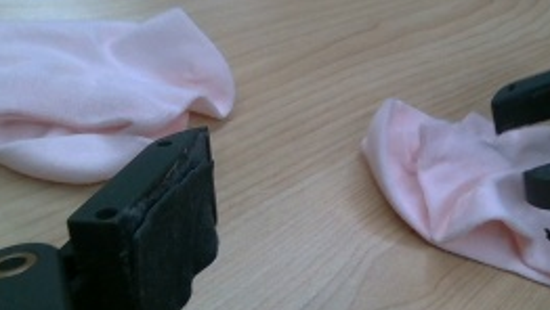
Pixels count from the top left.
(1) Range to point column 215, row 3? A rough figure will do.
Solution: roughly 0.28m
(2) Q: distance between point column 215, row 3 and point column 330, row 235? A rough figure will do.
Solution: roughly 0.17m
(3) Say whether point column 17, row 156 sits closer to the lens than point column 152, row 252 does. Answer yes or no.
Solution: no
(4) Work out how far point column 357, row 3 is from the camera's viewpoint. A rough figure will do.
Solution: roughly 0.30m
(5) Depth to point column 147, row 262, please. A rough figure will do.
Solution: roughly 0.08m
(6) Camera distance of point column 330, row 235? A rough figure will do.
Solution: roughly 0.17m
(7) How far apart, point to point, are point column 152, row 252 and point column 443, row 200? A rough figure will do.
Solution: roughly 0.13m
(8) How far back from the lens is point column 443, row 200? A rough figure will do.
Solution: roughly 0.18m
